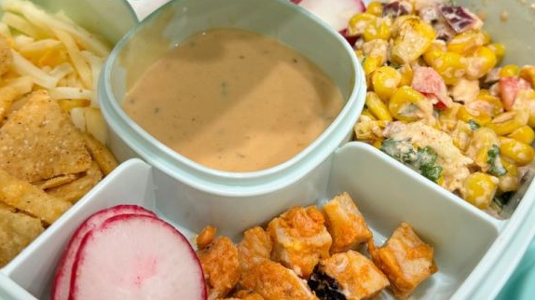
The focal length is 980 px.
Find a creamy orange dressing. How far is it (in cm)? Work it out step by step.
Location: (234, 101)
Edges: (126, 95), (342, 104)
Size in the image = √((342 - 126)² + (104 - 95)²) = 216 px
Actual size ≈ 6.1 cm
Distance = focal length × actual size / size in the image = 980 × 6.1 / 216 = 27.7 cm
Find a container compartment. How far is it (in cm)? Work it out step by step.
Location: (239, 214)
Edges: (15, 259), (496, 233)
Size in the image = √((496 - 15)² + (259 - 233)²) = 482 px
Actual size ≈ 12.6 cm
Distance = focal length × actual size / size in the image = 980 × 12.6 / 482 = 25.6 cm
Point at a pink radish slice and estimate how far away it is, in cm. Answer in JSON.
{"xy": [139, 290], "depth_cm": 23.2}
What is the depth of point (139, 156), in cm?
25.3
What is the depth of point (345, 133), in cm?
26.0
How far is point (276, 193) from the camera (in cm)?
25.1
